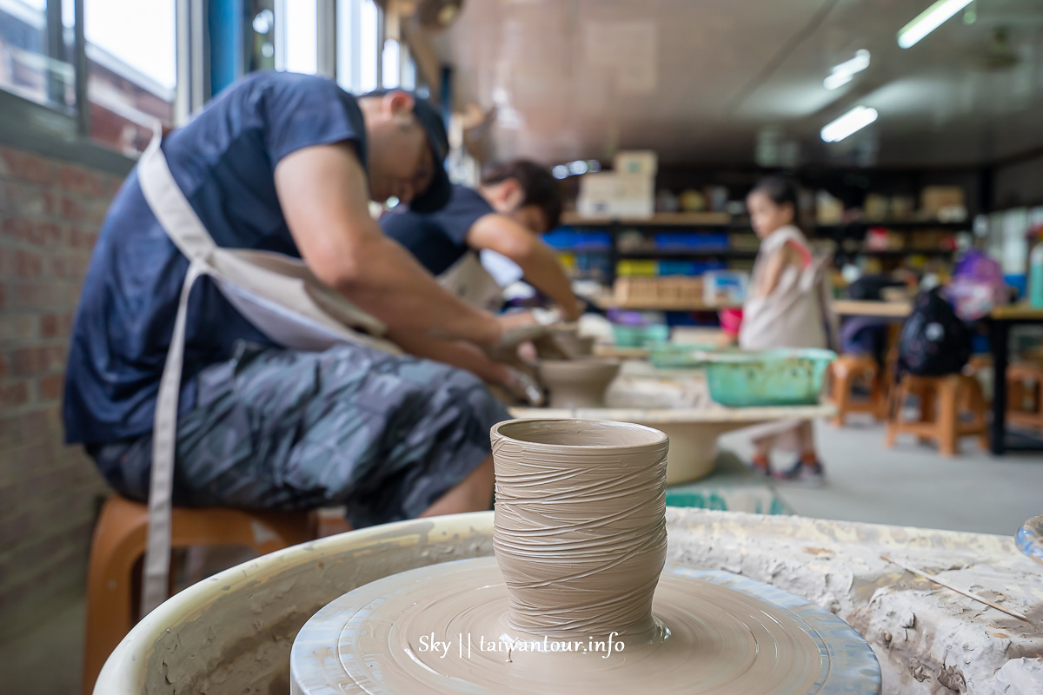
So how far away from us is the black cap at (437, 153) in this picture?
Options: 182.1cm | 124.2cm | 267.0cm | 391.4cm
182.1cm
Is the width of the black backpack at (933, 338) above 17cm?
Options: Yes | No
Yes
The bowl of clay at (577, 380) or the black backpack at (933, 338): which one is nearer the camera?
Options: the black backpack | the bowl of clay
the bowl of clay
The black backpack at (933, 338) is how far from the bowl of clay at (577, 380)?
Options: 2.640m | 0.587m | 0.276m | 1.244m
2.640m
